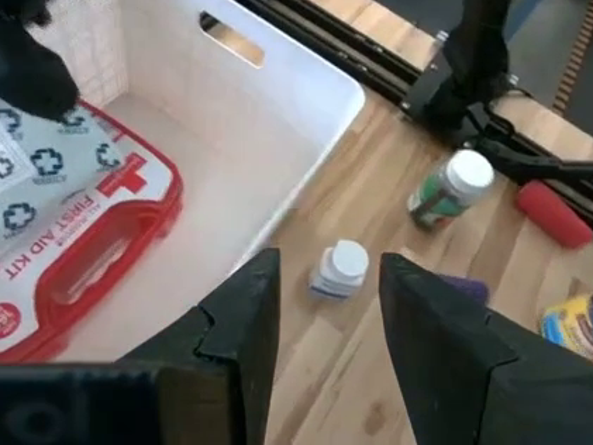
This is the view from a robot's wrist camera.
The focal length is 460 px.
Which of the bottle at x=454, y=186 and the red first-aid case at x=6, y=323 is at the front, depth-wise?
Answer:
The red first-aid case
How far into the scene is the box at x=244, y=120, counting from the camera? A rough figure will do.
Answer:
52 centimeters
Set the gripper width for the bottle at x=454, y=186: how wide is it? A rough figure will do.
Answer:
5 centimeters
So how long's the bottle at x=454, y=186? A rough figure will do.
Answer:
12 centimeters
